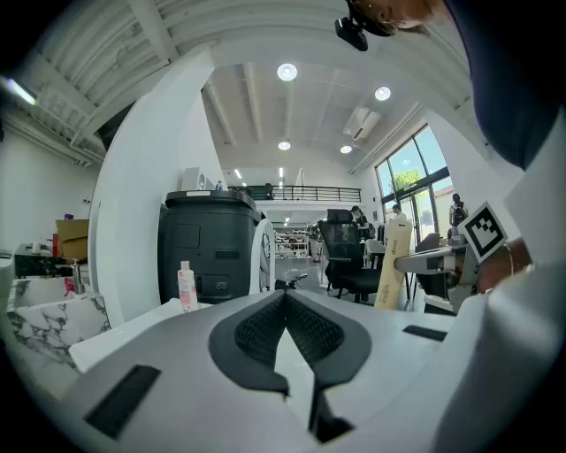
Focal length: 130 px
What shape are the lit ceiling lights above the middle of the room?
Round

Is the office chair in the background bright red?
No, the office chair is black.

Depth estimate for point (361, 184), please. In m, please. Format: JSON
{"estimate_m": 6.10}

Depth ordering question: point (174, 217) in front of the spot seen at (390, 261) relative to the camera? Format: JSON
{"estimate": false}

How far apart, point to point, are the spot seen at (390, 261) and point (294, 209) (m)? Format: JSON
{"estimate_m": 5.74}

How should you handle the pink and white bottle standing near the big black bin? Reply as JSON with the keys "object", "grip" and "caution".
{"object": "pink and white bottle", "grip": "close gently around the middle of the body", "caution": "keep it upright and avoid squeezing hard"}

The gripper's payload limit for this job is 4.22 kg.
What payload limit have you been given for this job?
My payload limit for this job is 4.22 kg.

